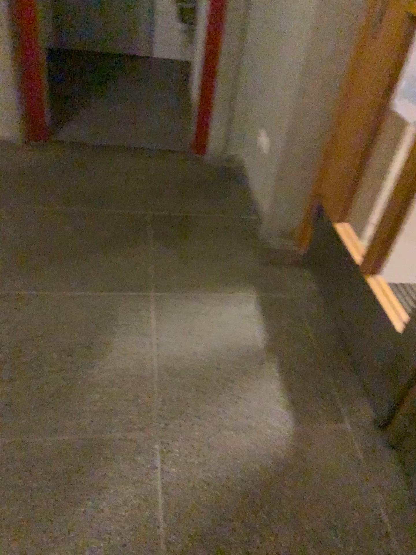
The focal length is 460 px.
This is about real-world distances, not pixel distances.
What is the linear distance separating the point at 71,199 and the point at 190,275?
88 centimetres

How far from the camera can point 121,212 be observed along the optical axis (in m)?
2.55

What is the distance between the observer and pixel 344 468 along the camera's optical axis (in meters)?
1.52

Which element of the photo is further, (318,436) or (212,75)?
(212,75)

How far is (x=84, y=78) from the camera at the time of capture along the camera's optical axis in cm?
420

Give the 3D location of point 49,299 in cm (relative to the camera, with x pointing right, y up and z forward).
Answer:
(-66, -12, 195)

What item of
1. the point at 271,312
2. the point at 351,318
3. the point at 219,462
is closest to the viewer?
the point at 219,462

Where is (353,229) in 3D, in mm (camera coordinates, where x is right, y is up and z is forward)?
(767, 219, 2432)

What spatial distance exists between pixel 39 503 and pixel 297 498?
76 centimetres

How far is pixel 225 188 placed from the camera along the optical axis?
292 cm

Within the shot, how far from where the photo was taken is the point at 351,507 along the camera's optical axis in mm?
1415

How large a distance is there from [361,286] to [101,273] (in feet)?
3.73

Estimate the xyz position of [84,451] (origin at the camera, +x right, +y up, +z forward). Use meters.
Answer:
(-0.38, -0.56, 1.44)

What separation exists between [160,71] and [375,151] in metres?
3.18

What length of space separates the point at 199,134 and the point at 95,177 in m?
0.80

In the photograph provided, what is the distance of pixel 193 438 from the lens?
5.02 feet

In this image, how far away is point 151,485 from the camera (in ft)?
4.55

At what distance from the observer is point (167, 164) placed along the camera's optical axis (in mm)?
3072

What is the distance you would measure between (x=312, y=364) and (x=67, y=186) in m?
1.72

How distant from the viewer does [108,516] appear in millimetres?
1302

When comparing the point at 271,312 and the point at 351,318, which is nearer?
the point at 351,318

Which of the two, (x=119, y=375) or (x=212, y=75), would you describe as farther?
(x=212, y=75)

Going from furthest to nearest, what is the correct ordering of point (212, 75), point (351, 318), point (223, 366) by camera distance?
point (212, 75), point (351, 318), point (223, 366)
